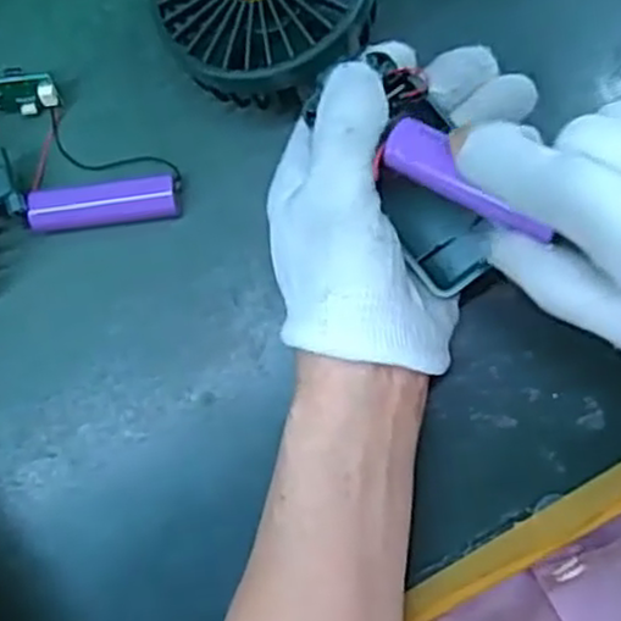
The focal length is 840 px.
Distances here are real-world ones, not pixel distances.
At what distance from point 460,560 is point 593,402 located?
3.38 inches

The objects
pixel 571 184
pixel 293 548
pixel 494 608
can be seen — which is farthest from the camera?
pixel 494 608

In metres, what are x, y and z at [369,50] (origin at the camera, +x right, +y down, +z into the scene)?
(0.022, -0.102, 0.335)

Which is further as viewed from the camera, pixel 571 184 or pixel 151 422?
pixel 151 422

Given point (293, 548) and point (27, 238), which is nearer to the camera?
point (293, 548)

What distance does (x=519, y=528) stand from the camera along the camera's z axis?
35.7 centimetres

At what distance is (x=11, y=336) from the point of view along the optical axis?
1.216ft

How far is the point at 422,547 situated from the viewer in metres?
0.358

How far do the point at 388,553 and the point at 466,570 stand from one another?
2.09 inches

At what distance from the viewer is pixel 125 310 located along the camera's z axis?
1.216ft

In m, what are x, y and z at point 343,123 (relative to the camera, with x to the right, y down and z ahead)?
(0.010, -0.065, 0.297)

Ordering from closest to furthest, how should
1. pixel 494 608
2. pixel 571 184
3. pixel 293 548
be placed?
1. pixel 571 184
2. pixel 293 548
3. pixel 494 608

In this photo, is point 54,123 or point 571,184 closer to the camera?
point 571,184

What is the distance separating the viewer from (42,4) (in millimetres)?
377

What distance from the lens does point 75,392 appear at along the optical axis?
0.368 meters

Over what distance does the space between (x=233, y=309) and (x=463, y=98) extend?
0.419 ft

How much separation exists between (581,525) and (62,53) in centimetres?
30.5

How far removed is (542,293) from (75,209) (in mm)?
198

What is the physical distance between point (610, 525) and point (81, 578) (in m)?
0.229

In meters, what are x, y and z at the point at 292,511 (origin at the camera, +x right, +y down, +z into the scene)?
(-0.007, 0.075, 0.307)

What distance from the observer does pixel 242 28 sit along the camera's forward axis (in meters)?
0.325

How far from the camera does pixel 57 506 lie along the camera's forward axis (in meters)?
0.364

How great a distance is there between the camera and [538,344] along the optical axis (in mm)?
359
